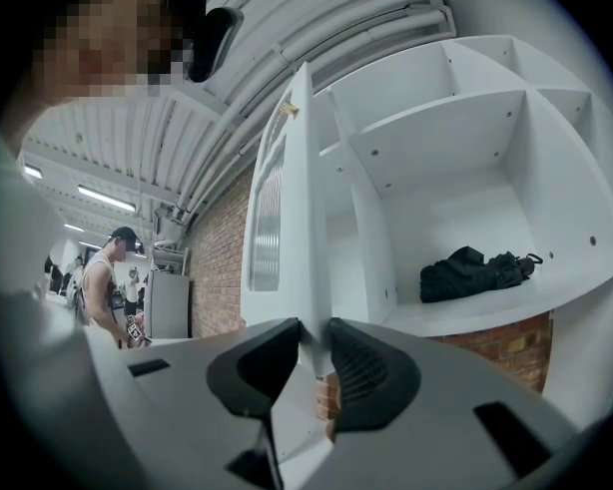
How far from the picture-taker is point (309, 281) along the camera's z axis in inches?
4.45

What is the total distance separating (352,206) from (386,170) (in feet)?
0.529

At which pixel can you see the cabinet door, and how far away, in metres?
[292,193], 0.147 metres

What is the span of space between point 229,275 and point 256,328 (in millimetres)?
1185

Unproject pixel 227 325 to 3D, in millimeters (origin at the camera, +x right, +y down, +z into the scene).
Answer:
(-606, 610, 1001)

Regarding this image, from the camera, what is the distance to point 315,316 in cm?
10.6

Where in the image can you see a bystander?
(104,282)

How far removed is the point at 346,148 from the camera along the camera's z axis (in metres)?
0.231

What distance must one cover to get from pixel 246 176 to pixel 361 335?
5.254 ft

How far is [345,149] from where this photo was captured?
228 millimetres

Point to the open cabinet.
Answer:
[469, 143]

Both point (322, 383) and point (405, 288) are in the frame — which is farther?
point (322, 383)

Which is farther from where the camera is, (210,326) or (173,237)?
(173,237)

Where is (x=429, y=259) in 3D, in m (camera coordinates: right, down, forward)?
(0.298, 0.036, 0.302)

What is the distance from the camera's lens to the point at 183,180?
193.8 cm

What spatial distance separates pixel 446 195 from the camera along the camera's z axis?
0.296m

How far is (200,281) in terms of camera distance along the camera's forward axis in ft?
5.316

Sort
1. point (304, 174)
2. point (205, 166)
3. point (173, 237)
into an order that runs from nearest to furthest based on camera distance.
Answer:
1. point (304, 174)
2. point (205, 166)
3. point (173, 237)

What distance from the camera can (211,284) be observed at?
134.5cm

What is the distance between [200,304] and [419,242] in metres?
2.058
